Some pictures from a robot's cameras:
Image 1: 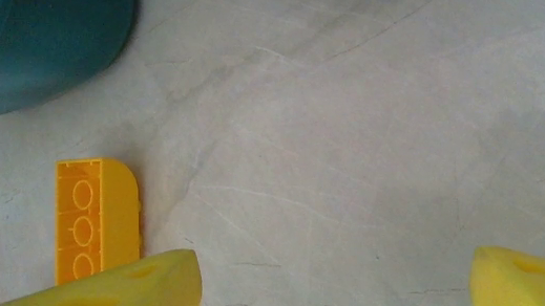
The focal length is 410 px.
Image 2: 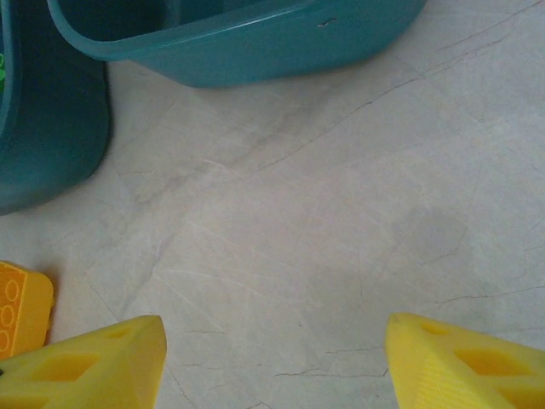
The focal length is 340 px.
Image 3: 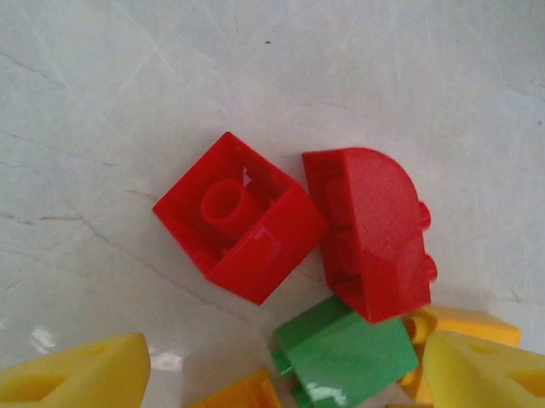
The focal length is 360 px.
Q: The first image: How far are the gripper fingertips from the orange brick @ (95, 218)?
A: 0.138 m
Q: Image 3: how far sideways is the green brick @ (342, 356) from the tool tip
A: right 0.018 m
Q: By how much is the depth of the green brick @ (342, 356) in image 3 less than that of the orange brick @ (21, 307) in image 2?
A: 0.089 m
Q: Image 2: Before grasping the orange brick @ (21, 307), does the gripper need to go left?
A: yes
